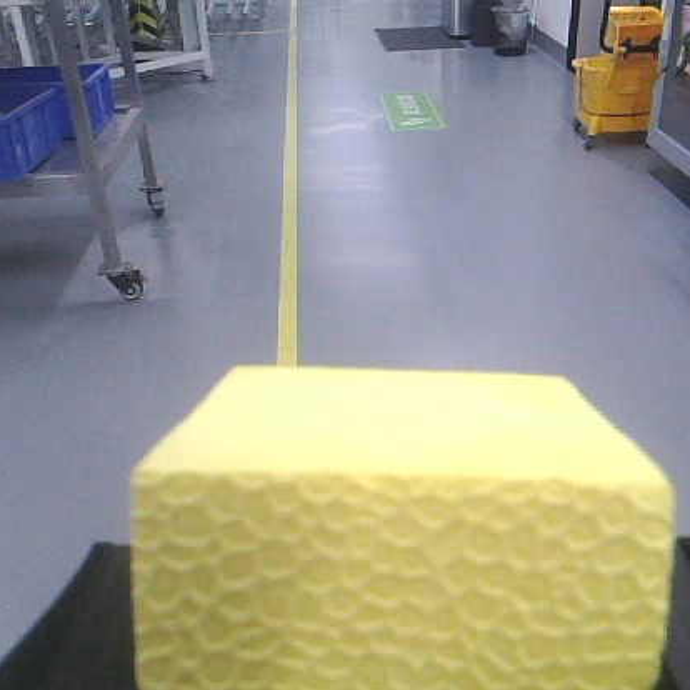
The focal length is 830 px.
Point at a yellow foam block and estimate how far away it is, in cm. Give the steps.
Pixel: (397, 569)
Edges: (132, 583), (670, 583)
Span in pixels = 670 − 132 = 538 px
Physical span ≈ 5.5 cm
Distance = focal length × physical span / span in pixels = 830 × 5.5 / 538 = 8.5 cm
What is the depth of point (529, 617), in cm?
8.6
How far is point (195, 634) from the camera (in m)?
0.085
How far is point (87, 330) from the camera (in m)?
2.347
